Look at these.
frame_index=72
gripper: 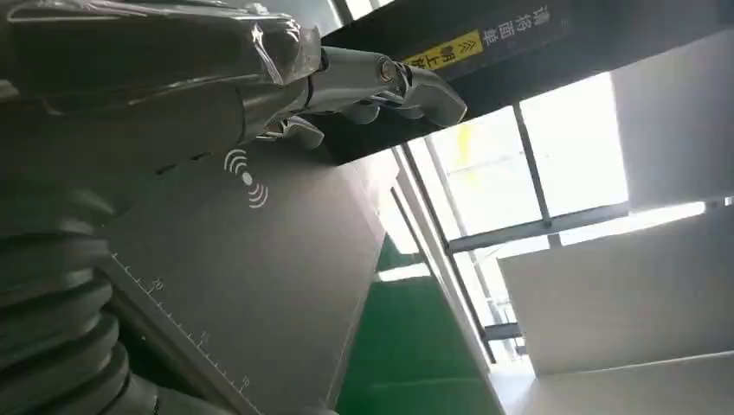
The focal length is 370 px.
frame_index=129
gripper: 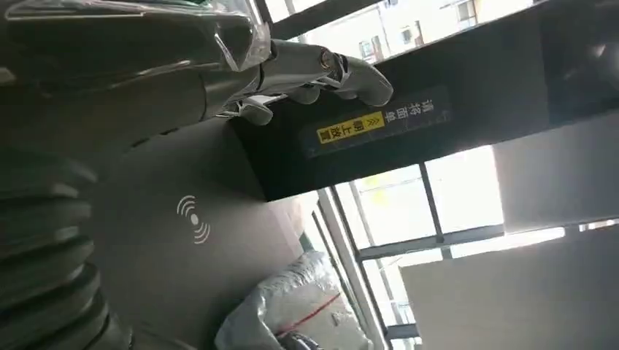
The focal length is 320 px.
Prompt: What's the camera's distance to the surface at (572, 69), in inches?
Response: approx. 16 in

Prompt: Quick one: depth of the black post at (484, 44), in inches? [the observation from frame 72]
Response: approx. 17 in

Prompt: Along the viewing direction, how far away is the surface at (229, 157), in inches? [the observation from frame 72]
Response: approx. 14 in

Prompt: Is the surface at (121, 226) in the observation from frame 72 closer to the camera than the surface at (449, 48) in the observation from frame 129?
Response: yes

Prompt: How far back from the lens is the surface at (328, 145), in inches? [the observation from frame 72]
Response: approx. 21 in

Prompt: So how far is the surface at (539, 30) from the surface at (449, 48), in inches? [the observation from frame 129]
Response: approx. 4 in

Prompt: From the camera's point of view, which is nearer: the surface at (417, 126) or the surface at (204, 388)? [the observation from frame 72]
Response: the surface at (204, 388)

